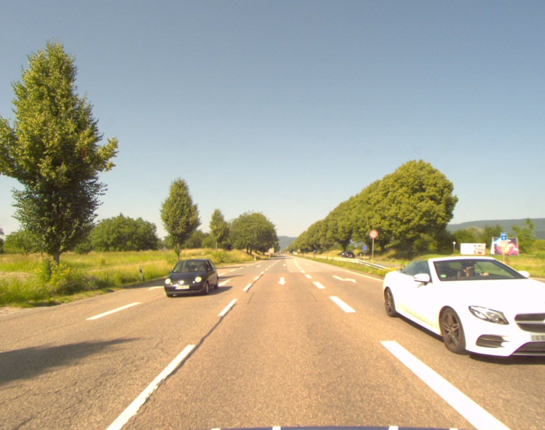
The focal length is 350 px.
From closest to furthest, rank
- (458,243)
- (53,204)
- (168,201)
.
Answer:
(53,204)
(168,201)
(458,243)

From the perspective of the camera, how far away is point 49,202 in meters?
16.1

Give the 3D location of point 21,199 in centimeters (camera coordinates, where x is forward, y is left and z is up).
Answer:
(1578, 1111, 61)

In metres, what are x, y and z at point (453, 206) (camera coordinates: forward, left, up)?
(54.46, -28.60, 1.14)

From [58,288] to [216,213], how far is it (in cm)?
4142

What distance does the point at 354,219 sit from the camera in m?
74.6

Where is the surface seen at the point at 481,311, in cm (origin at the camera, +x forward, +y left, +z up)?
(446, -281, -130)

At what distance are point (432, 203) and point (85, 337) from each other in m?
52.6

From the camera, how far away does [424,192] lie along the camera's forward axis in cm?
5483

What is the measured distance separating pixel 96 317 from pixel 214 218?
46.5 meters

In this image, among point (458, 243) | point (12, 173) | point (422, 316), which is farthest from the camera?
point (458, 243)

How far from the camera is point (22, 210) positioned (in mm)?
15783

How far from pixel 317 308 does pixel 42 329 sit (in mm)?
7053

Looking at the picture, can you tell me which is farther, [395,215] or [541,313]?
[395,215]

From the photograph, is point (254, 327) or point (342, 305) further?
point (342, 305)

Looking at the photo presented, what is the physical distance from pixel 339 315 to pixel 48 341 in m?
6.51

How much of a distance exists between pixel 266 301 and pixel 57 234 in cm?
1080

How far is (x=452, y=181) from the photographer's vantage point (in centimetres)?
5430

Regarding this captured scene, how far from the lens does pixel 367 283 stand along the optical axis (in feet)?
53.7

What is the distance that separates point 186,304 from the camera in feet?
38.3

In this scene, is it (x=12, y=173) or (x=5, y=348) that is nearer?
(x=5, y=348)

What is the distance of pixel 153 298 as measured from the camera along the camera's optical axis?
13.8 meters

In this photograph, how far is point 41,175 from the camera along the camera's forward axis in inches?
581
